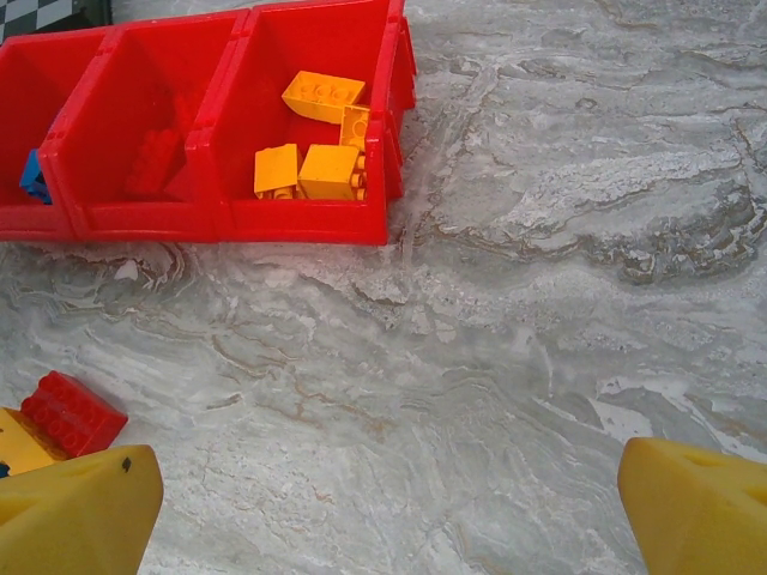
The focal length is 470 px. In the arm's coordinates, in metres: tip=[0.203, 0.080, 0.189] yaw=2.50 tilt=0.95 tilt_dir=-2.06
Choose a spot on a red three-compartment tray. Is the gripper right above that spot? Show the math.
Red three-compartment tray: pixel (89, 96)
Spot straight below the gripper: (461, 510)
Offset right in the image ≈ -0.244 m
Offset up in the image ≈ 0.280 m
Image right, in the arm's axes = (cos(yaw), sin(yaw)) = (cos(2.50), sin(2.50)) = (-0.801, 0.598)
Image up, in the arm's axes = (-sin(yaw), cos(yaw)) = (-0.598, -0.801)
Move = offset right × image right + offset up × image up = -0.244 × (-0.801, 0.598) + 0.280 × (-0.598, -0.801) = (0.028, -0.370) m
Target = tip + move = (0.203, 0.080) + (0.028, -0.370) = (0.231, -0.290) m
Length of the move = √(0.028² + (-0.370)²) = 0.371 m
Lined up (within 0.02 m)? 0.371 ≥ 0.02, so no
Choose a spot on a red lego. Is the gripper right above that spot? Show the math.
Red lego: pixel (76, 418)
Spot straight below the gripper: (461, 510)
Offset right in the image ≈ -0.236 m
Offset up in the image ≈ 0.056 m
Image right, in the arm's axes = (cos(yaw), sin(yaw)) = (cos(2.50), sin(2.50)) = (-0.801, 0.598)
Image up, in the arm's axes = (-sin(yaw), cos(yaw)) = (-0.598, -0.801)
Move = offset right × image right + offset up × image up = -0.236 × (-0.801, 0.598) + 0.056 × (-0.598, -0.801) = (0.156, -0.186) m
Target = tip + move = (0.203, 0.080) + (0.156, -0.186) = (0.359, -0.106) m
Length of the move = √(0.156² + (-0.186)²) = 0.243 m
Lined up (within 0.02 m)? 0.243 ≥ 0.02, so no
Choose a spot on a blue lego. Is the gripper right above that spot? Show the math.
Blue lego: pixel (32, 182)
Spot straight below the gripper: (461, 510)
Offset right in the image ≈ -0.325 m
Offset up in the image ≈ 0.248 m
Image right, in the arm's axes = (cos(yaw), sin(yaw)) = (cos(2.50), sin(2.50)) = (-0.801, 0.598)
Image up, in the arm's axes = (-sin(yaw), cos(yaw)) = (-0.598, -0.801)
Move = offset right × image right + offset up × image up = -0.325 × (-0.801, 0.598) + 0.248 × (-0.598, -0.801) = (0.112, -0.393) m
Target = tip + move = (0.203, 0.080) + (0.112, -0.393) = (0.315, -0.313) m
Length of the move = √(0.112² + (-0.393)²) = 0.409 m
Lined up (within 0.02 m)? 0.409 ≥ 0.02, so no
